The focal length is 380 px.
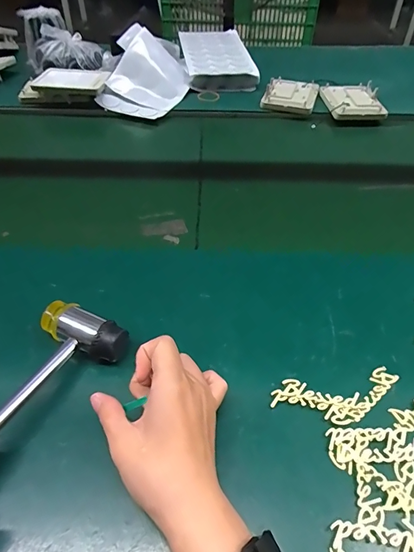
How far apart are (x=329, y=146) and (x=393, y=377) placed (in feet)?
1.788

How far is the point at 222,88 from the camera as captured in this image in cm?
83.4

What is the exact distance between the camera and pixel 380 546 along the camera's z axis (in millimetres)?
257

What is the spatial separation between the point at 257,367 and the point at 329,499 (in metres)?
0.114

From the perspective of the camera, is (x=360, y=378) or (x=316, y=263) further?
(x=316, y=263)

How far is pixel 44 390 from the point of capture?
1.020 feet

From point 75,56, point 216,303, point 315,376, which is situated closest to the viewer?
point 315,376

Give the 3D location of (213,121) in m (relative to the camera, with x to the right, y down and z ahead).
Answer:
(0.012, -0.300, 0.749)

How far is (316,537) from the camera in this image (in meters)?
0.262

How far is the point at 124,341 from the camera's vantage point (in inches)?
13.56

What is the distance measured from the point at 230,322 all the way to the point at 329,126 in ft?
1.736

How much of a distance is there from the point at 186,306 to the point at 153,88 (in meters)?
0.581

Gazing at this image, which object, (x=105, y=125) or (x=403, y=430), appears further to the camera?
(x=105, y=125)

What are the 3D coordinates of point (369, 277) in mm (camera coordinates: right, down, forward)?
(181, 2, 428)

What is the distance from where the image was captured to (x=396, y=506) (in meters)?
0.271

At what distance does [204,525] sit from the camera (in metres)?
0.219

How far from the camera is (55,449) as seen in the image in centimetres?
30.2

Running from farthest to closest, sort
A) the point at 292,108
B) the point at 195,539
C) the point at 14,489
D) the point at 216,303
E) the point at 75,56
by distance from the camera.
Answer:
1. the point at 75,56
2. the point at 292,108
3. the point at 216,303
4. the point at 14,489
5. the point at 195,539

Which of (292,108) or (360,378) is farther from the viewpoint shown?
(292,108)

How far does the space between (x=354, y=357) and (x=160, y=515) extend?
0.716ft

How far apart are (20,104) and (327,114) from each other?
0.602 meters

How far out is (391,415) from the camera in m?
0.319

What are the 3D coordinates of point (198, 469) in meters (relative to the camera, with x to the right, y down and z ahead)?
(-0.005, 0.118, 0.235)
